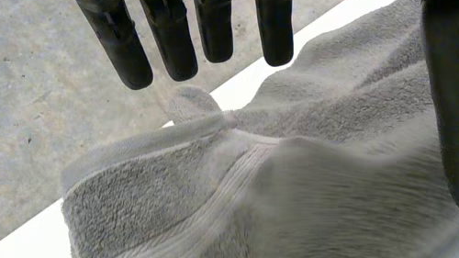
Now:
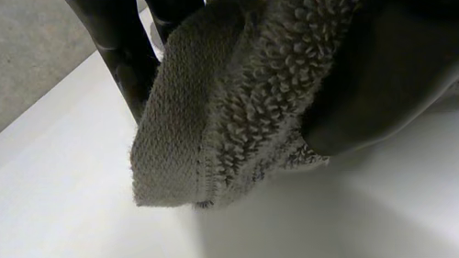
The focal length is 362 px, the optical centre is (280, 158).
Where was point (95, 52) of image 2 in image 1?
[44, 211]
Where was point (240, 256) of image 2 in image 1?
out of view
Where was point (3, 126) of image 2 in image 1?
out of view
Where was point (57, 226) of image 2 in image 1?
out of view
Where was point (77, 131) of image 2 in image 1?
out of view
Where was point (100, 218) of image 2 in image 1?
out of view
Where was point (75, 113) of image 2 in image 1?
out of view
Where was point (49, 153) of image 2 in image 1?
out of view
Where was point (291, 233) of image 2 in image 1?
out of view
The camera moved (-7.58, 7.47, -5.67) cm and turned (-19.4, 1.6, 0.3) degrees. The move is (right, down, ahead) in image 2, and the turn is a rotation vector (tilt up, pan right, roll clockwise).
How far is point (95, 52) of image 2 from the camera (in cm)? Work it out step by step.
Same point in image 1: (44, 211)
Lens distortion: small
Without the rotation = (44, 211) rotated by (19.4, -1.6, -0.3) degrees = (27, 88)
Shift in x = 27 − 95 = -68 px
Pixels from centre = 27 − 280 = -253 px
Depth = (focal length × move right − pixels from centre × move ahead) / shift = (362 × (-7.58) − (-253) × (-5.67)) / (-68) = (-2743.96 − 1434.51) / (-68) = -4178.47 / (-68) = 61.4 cm
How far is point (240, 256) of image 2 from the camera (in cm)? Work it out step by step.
Same point in image 1: out of view, so can't triangulate
Estimated depth ≈ 20.4 cm
